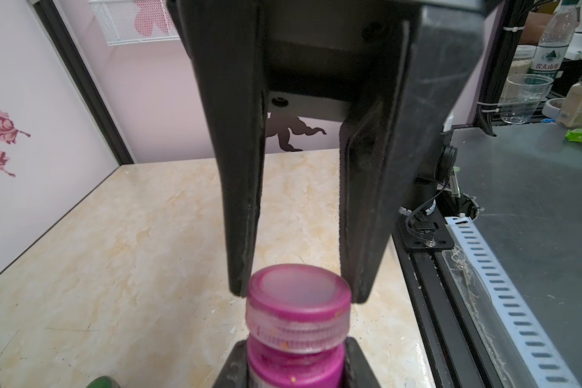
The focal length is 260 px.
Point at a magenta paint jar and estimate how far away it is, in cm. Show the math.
Location: (299, 296)
Opposite edges: (247, 349), (344, 355)
Apparent size = √((344 − 247)² + (355 − 349)²) = 97 px
Physical size ≈ 3.0 cm
Distance = focal length × physical size / apparent size = 260 × 3.0 / 97 = 8.0 cm
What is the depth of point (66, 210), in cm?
64.3
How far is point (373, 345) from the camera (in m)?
0.307
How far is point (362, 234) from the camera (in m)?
0.083
